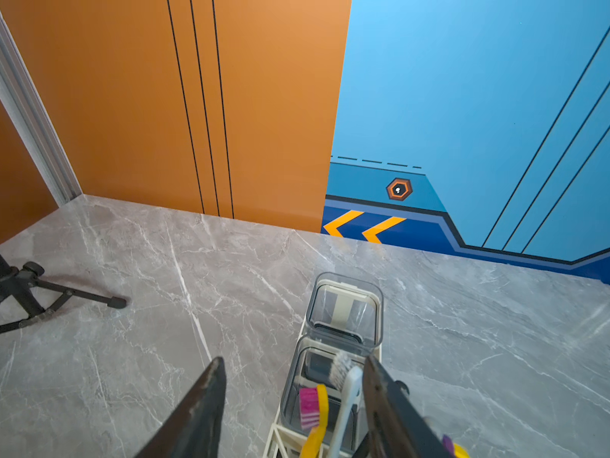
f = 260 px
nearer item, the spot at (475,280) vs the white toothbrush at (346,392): the white toothbrush at (346,392)
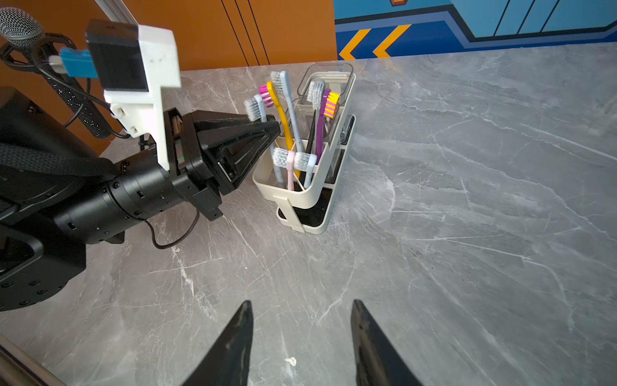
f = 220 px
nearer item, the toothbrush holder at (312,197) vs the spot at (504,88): the toothbrush holder at (312,197)
